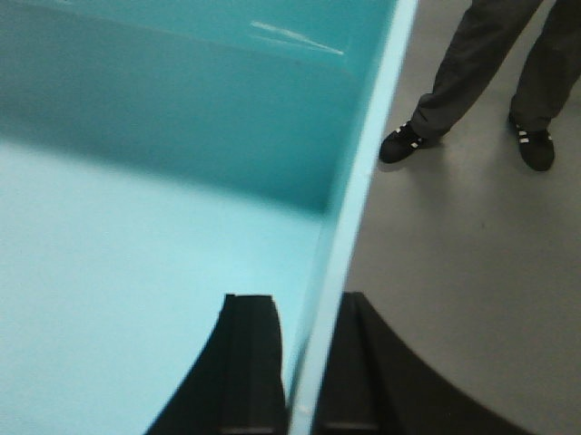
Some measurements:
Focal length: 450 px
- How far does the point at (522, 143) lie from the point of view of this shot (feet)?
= 4.7
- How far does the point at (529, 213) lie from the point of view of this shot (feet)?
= 4.5
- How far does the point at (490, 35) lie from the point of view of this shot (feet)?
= 3.5
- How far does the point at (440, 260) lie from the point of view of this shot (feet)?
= 4.2
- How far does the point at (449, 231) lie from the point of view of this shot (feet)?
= 4.3
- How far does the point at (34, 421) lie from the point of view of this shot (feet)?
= 0.6
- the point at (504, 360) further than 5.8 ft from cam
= No
